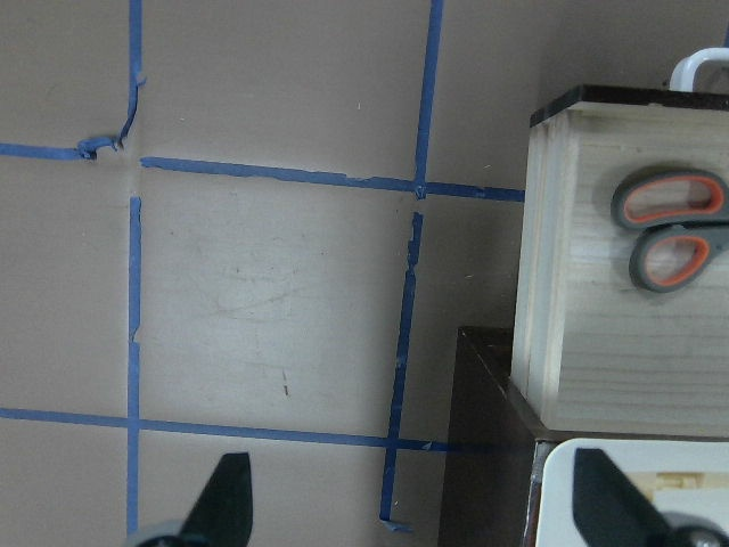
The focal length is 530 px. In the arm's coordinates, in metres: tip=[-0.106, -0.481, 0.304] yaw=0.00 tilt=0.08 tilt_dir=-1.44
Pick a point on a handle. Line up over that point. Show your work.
Handle: pixel (656, 198)
Going straight down, the gripper lands at: (378, 275)
Gap right in the picture ≈ 0.177 m
Gap up in the picture ≈ 0.071 m
Picture right, in the arm's axes = (cos(yaw), sin(yaw)) = (cos(0.00), sin(0.00)) = (1.000, 0.000)
Picture up, in the arm's axes = (-sin(yaw), cos(yaw)) = (0.000, 1.000)
Move = gap right × picture right + gap up × picture up = 0.177 × (1.000, 0.000) + 0.071 × (0.000, 1.000) = (0.177, 0.071) m
Target = tip + move = (-0.106, -0.481) + (0.177, 0.071) = (0.071, -0.410) m
Length of the move = √(0.177² + 0.071²) = 0.191 m
Already lined up (within 0.02 m)? 0.191 ≥ 0.02, so no
